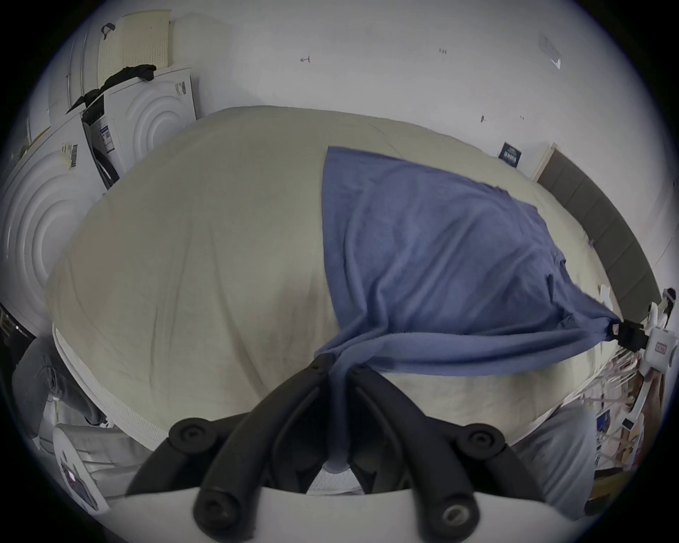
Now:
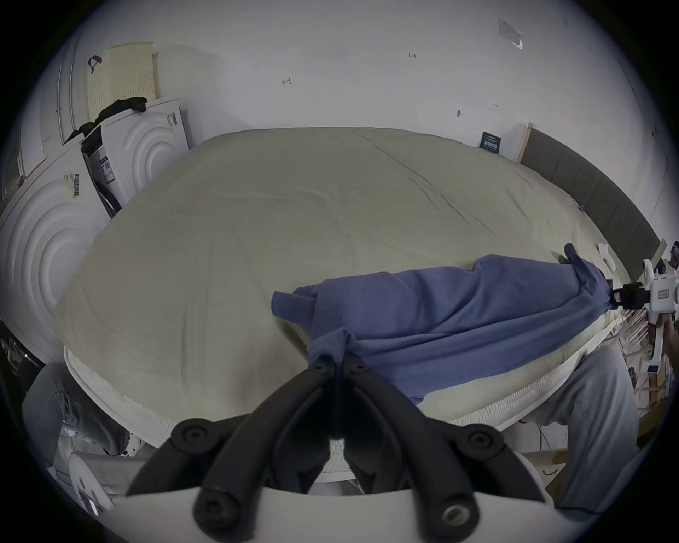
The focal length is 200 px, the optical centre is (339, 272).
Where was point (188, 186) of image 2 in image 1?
[182, 165]
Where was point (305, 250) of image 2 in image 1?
[277, 263]
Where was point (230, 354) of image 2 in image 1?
[190, 366]
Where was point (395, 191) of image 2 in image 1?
[395, 198]
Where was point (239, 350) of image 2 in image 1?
[197, 364]
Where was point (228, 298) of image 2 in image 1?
[193, 307]
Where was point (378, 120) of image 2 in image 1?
[397, 111]
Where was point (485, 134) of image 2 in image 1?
[506, 145]
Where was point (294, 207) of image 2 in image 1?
[278, 206]
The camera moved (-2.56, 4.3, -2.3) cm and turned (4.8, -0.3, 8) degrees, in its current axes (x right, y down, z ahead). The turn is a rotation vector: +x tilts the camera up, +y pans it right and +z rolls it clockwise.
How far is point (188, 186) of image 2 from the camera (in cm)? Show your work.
Same point in image 1: (182, 165)
Lens distortion: too large to triangulate
Depth by eye ≈ 37.6 cm
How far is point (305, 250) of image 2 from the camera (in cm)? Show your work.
Same point in image 1: (277, 263)
Lens distortion: small
Without the rotation = (277, 263) rotated by (-4.8, 0.3, -8) degrees = (279, 288)
Shift in y = 288 − 250 = 38 px
Pixels from centre = 288 − 272 = 16 px
Depth = (focal length × move down − pixels from centre × move ahead) / shift = (200 × 4.3 − 16 × (-2.3)) / 38 = (860 − (-36.8)) / 38 = 896.8 / 38 = 23.6 cm
